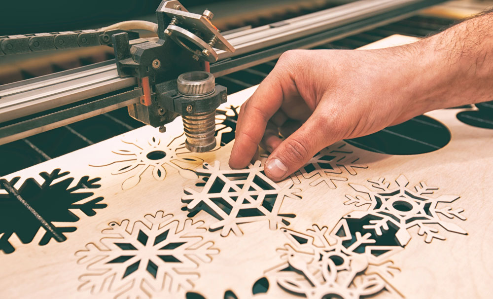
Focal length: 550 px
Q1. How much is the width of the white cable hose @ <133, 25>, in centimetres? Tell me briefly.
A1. Roughly 0.9 centimeters.

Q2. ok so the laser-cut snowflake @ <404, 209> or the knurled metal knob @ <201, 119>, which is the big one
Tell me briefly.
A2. The laser-cut snowflake is physically larger.

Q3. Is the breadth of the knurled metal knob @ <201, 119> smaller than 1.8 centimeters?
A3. no

